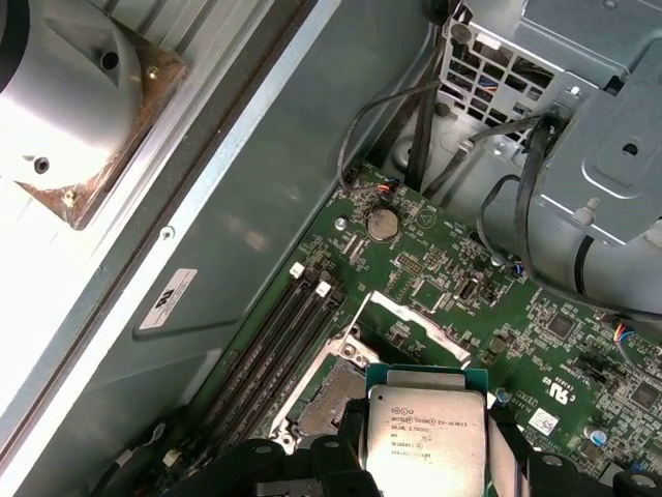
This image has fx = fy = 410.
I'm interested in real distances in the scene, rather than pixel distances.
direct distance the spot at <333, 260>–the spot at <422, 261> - 5.7 centimeters
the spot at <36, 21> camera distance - 24.9 centimeters
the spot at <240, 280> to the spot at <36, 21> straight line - 20.6 centimeters
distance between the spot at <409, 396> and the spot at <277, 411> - 14.2 centimeters
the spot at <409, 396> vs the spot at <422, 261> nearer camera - The spot at <409, 396>
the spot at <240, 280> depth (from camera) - 22.6 centimeters
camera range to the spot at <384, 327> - 26.0 centimeters
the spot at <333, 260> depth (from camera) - 26.8 centimeters
